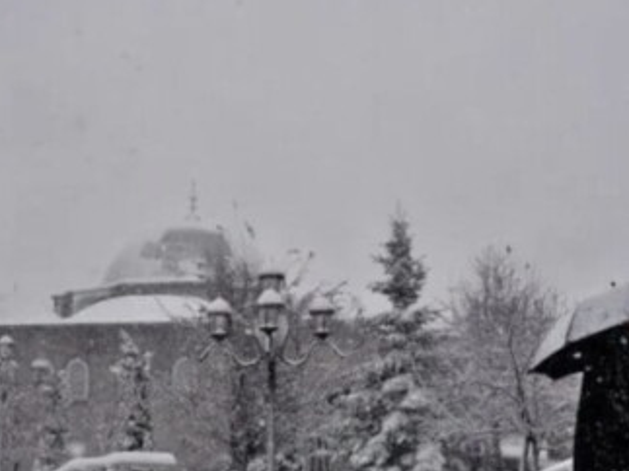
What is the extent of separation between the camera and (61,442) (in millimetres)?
36674

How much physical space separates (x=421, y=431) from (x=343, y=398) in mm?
2759

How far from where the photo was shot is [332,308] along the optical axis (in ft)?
53.4

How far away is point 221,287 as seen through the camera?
26.7 meters

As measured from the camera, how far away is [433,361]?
29.5 metres

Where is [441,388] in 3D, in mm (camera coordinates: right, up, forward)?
(3765, -4543, 29217)

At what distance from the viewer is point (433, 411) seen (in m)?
28.4

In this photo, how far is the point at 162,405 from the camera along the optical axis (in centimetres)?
3567

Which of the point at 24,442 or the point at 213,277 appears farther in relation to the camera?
the point at 24,442

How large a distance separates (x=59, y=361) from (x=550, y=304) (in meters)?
25.4

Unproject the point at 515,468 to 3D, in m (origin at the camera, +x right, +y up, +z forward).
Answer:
(7.27, -8.43, 35.37)

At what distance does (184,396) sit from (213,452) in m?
2.56

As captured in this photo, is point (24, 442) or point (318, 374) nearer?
point (318, 374)

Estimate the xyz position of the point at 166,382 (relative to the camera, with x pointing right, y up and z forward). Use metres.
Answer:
(-5.22, -5.20, 35.06)

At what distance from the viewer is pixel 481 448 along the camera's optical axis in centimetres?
3231

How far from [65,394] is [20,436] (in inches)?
253

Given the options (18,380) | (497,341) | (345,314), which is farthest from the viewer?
(18,380)

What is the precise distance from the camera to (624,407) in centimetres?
650

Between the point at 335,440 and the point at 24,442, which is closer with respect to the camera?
the point at 335,440

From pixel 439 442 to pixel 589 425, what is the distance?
73.9 ft

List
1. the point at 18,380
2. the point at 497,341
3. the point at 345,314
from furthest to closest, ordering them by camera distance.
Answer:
the point at 18,380, the point at 345,314, the point at 497,341

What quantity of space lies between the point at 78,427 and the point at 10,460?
680cm

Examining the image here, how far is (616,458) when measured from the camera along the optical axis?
6416 mm
